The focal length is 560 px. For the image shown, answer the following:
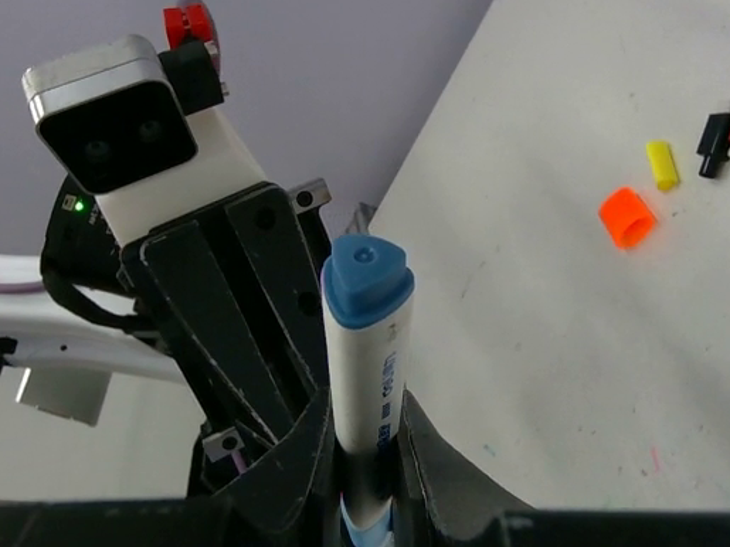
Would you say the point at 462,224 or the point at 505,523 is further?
the point at 462,224

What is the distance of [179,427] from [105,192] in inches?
71.29

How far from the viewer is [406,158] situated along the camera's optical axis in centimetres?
75.0

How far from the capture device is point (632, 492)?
0.29 metres

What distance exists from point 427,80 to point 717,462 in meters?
0.54

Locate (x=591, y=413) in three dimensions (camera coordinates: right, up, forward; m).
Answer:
(0.137, -0.084, 0.332)

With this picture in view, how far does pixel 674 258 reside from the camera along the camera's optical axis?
307mm

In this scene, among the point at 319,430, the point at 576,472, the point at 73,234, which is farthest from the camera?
the point at 576,472

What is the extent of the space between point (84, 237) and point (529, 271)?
303 mm

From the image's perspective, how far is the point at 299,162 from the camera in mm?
739

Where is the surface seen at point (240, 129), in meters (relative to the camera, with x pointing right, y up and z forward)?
(-0.155, 0.179, 0.698)

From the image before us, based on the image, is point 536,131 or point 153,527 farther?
point 536,131

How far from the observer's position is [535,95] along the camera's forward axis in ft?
1.55

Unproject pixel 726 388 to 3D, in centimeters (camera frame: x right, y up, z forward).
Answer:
(17.3, -5.5, 26.1)

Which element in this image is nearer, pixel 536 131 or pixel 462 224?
pixel 536 131

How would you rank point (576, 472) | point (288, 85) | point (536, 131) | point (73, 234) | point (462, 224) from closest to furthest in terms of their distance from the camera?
point (73, 234) → point (576, 472) → point (536, 131) → point (462, 224) → point (288, 85)

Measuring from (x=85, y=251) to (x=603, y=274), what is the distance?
0.30m

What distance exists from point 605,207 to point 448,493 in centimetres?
31.7

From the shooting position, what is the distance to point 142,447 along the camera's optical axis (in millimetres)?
1814

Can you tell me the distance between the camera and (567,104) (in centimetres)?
43.0

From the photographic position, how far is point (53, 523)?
0.03 metres

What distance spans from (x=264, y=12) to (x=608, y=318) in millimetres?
490

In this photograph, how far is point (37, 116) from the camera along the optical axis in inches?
6.51
